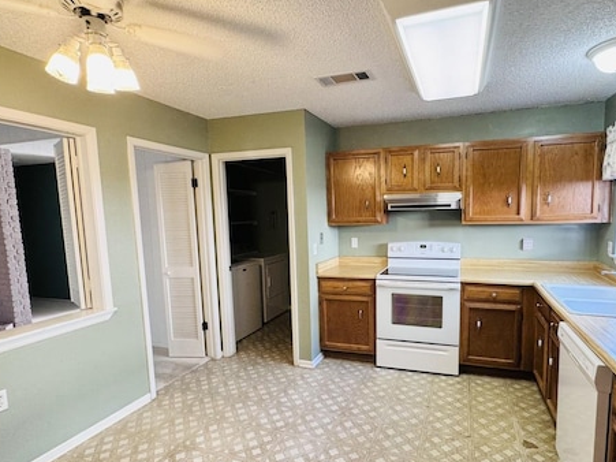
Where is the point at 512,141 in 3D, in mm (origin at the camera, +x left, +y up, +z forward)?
(-1897, 814, 3013)

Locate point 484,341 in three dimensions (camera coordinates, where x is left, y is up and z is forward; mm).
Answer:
(-1585, -987, 2848)

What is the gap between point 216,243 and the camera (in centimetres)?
366

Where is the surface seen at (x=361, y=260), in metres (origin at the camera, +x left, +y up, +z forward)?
(-0.64, -0.35, 3.92)

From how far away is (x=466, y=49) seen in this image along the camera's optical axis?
1923 mm

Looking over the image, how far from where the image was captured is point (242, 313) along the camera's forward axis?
170 inches

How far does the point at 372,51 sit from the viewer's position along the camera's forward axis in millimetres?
2095

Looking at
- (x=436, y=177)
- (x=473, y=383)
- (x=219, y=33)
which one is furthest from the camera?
(x=436, y=177)

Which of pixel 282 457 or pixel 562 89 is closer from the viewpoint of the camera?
pixel 282 457

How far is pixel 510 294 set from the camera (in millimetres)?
2737

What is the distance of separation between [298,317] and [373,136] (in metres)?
2.11

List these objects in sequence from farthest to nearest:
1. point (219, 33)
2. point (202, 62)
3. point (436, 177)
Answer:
1. point (436, 177)
2. point (202, 62)
3. point (219, 33)

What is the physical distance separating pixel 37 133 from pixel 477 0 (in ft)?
9.39

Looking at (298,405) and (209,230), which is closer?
(298,405)

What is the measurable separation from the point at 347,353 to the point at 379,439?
1.31m

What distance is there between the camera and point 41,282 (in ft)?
12.6

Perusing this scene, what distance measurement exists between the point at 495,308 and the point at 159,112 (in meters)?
3.30

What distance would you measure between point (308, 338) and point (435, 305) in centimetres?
126

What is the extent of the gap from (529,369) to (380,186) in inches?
85.6

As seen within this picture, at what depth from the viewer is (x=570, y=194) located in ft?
9.30

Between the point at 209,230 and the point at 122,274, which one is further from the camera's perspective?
the point at 209,230

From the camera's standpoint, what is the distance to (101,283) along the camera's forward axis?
8.72ft

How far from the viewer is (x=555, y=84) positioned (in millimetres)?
2506
